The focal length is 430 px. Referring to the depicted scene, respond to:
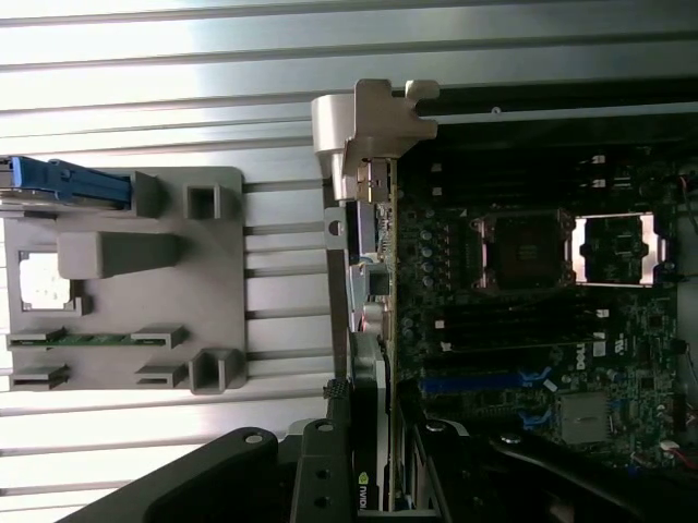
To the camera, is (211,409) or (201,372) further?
(211,409)

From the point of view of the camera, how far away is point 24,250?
38.2cm

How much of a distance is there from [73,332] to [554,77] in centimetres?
50.6

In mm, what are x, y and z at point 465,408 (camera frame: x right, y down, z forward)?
(109, 132, 399)

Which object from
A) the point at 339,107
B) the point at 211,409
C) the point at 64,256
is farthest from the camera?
the point at 211,409

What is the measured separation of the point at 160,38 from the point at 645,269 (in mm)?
463

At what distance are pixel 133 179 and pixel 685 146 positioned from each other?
0.485 meters

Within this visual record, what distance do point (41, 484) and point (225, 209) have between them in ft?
1.088

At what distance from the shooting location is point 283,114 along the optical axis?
39.2 cm

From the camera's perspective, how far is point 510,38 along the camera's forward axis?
0.389 metres

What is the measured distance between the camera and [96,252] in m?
0.255

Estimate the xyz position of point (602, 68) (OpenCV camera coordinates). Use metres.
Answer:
(0.235, -0.183, 0.391)

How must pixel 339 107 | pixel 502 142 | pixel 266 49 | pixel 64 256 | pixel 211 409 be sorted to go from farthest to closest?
1. pixel 211 409
2. pixel 266 49
3. pixel 502 142
4. pixel 64 256
5. pixel 339 107

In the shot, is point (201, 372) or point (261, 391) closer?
point (201, 372)

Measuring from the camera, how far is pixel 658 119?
0.833ft

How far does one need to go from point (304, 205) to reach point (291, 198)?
0.044 ft

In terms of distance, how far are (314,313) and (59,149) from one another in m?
0.281

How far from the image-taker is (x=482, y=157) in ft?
1.236

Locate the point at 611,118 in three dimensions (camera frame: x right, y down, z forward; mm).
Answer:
(152, -86, 245)

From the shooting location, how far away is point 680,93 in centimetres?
39.1

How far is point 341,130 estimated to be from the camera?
0.231 metres

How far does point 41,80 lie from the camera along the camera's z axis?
38.8 centimetres

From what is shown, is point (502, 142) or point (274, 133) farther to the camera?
point (274, 133)
